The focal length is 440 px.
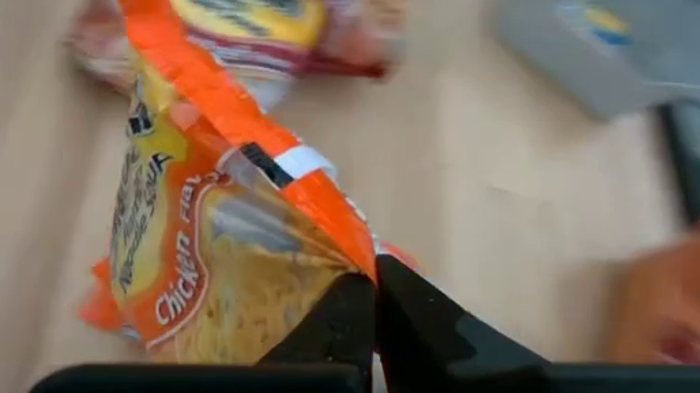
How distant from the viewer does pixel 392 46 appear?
1.014 feet

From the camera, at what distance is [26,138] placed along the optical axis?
0.223m

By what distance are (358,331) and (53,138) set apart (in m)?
0.234

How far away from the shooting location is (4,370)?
7.43 inches

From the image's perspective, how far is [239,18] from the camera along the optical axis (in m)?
0.252

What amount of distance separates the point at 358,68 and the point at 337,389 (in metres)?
0.293

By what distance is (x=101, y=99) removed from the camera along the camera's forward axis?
247 millimetres

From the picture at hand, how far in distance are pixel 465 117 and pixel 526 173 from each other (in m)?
0.073

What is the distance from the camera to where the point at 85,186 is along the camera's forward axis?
22.8 centimetres

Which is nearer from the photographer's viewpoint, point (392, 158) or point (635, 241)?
point (392, 158)

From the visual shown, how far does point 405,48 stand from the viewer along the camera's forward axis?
1.224 feet

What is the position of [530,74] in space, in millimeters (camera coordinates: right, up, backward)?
(175, 119, -439)

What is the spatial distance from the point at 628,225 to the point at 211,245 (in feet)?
1.419

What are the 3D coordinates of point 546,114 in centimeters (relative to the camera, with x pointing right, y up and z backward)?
(18.6, 7.7, -42.9)

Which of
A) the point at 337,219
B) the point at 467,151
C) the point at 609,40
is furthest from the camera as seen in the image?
the point at 609,40

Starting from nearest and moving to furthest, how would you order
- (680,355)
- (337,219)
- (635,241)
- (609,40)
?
(337,219) < (680,355) < (635,241) < (609,40)

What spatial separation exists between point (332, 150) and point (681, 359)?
9.92 inches

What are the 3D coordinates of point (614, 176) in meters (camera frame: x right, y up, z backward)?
(0.258, 0.020, -0.444)

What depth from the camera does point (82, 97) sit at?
243 mm

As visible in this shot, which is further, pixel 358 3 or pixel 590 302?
pixel 590 302

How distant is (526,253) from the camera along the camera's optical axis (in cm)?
35.8

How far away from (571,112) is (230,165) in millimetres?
428

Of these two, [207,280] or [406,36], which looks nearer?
[207,280]
